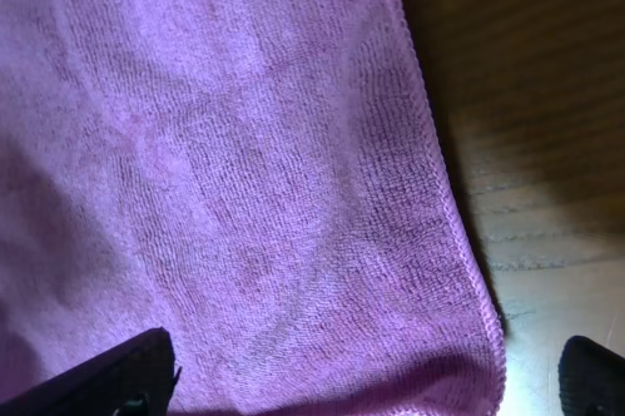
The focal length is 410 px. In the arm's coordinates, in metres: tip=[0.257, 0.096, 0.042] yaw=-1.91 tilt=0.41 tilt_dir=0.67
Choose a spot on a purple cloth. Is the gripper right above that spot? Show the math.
Purple cloth: pixel (211, 199)
Where the gripper would land: (414, 289)
Gap right in the picture ~ -0.084 m
Gap up in the picture ~ 0.025 m
Picture right, in the arm's axes = (cos(yaw), sin(yaw)) = (cos(-1.91), sin(-1.91)) = (-0.333, -0.943)
Picture up, in the arm's axes = (-sin(yaw), cos(yaw)) = (0.943, -0.333)
Move = gap right * picture right + gap up * picture up = -0.084 * (-0.333, -0.943) + 0.025 * (0.943, -0.333) = (0.052, 0.071) m
Goal = tip + move = (0.257, 0.096) + (0.052, 0.071) = (0.309, 0.167) m
Length of the move = sqrt(0.052**2 + 0.071**2) = 0.088 m
Lined up (within 0.02 m)? 0.088 >= 0.02, so no
